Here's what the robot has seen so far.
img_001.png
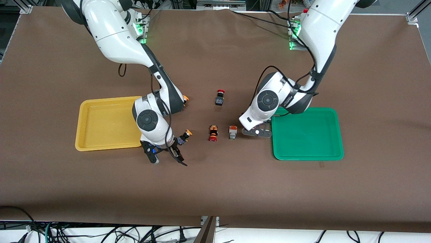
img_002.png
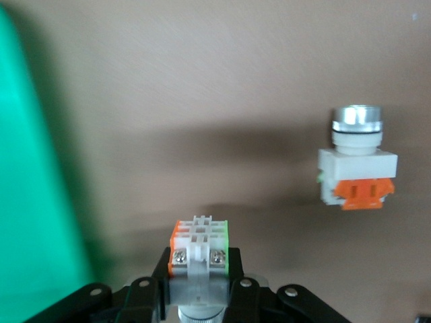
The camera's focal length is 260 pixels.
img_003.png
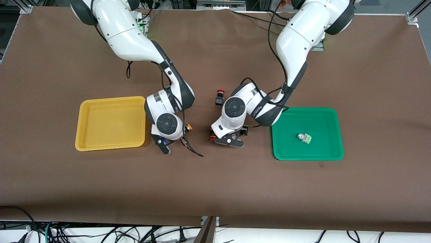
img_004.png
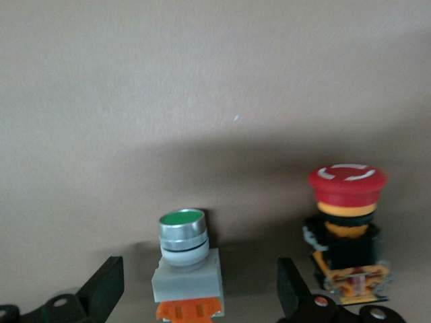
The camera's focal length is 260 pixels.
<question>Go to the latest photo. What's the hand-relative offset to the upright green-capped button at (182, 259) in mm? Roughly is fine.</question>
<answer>9 mm to the left / 11 mm up / 18 mm back</answer>
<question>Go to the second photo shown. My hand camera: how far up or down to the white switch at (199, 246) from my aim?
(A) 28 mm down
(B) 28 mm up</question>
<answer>B</answer>
